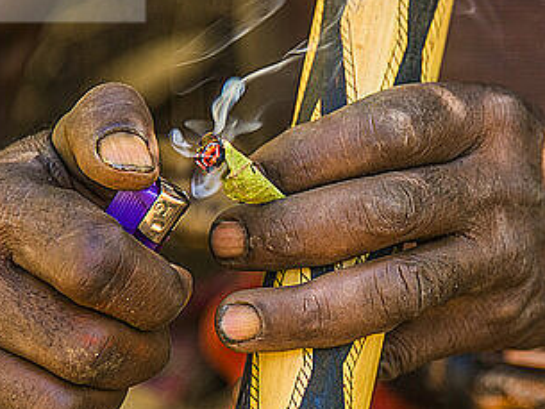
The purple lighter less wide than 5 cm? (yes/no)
yes
